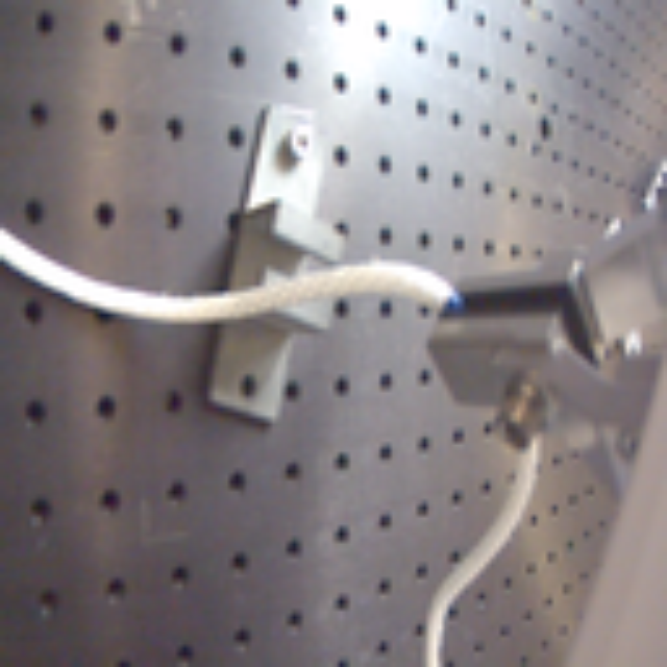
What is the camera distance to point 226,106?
0.649 ft

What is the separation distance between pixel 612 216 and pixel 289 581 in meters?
0.319

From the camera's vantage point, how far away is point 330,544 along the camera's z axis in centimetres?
23.0

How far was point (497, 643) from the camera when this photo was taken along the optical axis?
305mm

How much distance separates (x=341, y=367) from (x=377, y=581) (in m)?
0.079

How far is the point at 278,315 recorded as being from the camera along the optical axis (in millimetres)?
187

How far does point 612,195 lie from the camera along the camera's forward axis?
38.3 centimetres

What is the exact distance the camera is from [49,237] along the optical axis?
0.528 ft

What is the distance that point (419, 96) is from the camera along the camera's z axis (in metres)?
0.257

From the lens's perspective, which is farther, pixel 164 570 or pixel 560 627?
pixel 560 627

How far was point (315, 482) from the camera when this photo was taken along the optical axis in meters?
0.224

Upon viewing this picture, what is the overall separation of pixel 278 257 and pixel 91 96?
8.3cm

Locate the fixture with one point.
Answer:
(268, 268)

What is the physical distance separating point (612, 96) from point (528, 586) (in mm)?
291

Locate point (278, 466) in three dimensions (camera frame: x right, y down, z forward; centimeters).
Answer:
(-2.4, 3.8, 21.4)

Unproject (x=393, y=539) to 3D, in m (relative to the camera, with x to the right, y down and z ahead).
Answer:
(0.026, 0.071, 0.251)

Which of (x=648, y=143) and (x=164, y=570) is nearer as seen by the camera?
(x=164, y=570)

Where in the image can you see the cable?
(289, 299)

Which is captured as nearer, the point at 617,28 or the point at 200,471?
the point at 200,471
